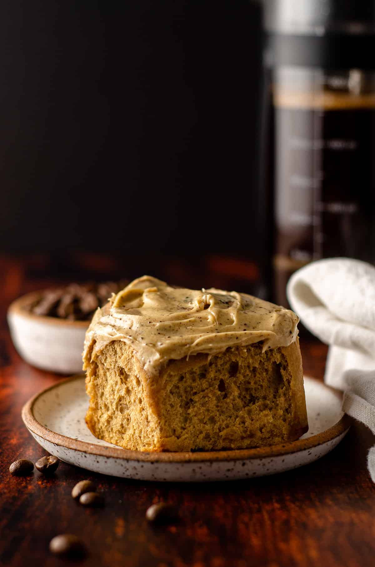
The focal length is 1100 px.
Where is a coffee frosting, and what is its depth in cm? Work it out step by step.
Pixel: (186, 321)
Edges: (90, 323), (298, 319)
Apparent span = sqrt((298 - 90)**2 + (323 - 319)**2) = 208 px
Real span ~ 9.4 cm
Depth = focal length * real span / apparent span = 1100 * 9.4 / 208 = 49.7 cm
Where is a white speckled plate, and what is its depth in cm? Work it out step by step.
Pixel: (212, 465)
Edges: (31, 434), (335, 445)
Apparent span = sqrt((335 - 31)**2 + (445 - 434)**2) = 304 px
Real span ~ 13.3 cm
Depth = focal length * real span / apparent span = 1100 * 13.3 / 304 = 48.1 cm
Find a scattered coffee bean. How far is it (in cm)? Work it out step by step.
Pixel: (67, 545)
Edges: (49, 542), (84, 548)
Apparent span = sqrt((84 - 49)**2 + (548 - 542)**2) = 36 px
Real span ~ 1.4 cm
Depth = focal length * real span / apparent span = 1100 * 1.4 / 36 = 42.8 cm
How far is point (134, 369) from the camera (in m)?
0.492
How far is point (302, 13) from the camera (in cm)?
66.1
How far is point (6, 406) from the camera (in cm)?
60.4
